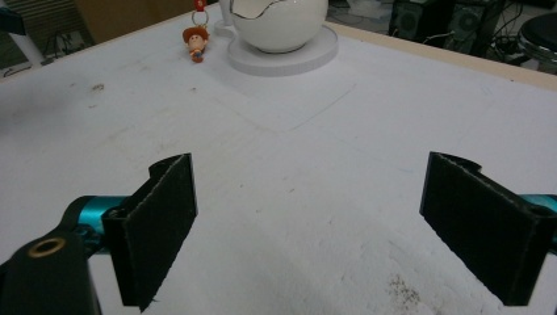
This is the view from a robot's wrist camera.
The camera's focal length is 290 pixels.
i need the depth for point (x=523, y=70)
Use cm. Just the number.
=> 32.8
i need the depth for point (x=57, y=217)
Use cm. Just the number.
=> 24.2
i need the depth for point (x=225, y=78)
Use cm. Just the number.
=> 39.1
